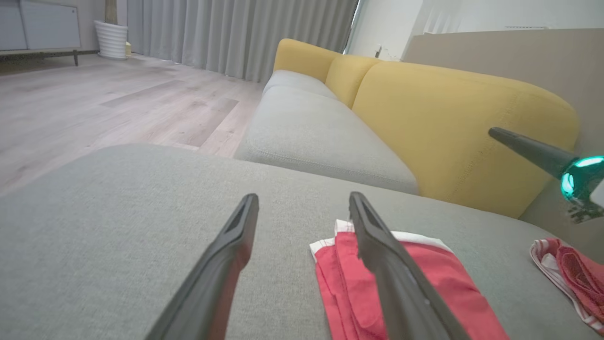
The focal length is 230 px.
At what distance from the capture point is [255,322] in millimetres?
194

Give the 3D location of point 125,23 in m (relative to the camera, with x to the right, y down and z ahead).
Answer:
(-2.386, -2.121, 2.979)

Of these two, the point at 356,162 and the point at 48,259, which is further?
the point at 356,162

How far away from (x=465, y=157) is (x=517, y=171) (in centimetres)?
14.3

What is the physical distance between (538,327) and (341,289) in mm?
254

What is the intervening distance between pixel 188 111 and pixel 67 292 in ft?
5.687

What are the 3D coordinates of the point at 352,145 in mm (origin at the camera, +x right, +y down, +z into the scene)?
(161, -113, 737)

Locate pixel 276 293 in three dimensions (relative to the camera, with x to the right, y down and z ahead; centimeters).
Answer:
(-2.4, 10.8, 22.0)

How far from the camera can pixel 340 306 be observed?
0.207 m

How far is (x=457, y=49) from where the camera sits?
117.5cm

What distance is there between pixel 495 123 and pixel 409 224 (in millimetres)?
435

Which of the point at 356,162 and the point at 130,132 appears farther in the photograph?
the point at 130,132

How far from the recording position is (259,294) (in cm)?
21.4

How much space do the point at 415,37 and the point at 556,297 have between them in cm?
181.7

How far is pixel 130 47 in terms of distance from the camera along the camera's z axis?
283.2 centimetres

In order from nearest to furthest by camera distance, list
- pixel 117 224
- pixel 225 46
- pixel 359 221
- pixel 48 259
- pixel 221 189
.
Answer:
1. pixel 359 221
2. pixel 48 259
3. pixel 117 224
4. pixel 221 189
5. pixel 225 46

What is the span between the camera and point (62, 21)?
5.594 ft

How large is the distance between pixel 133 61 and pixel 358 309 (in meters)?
3.585

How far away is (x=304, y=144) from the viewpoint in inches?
26.16

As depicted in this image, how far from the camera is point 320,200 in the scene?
0.378 m

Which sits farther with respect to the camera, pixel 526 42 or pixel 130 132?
pixel 130 132

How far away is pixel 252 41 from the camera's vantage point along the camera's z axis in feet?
10.771

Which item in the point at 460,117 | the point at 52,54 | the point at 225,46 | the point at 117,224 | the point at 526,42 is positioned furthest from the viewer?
the point at 225,46
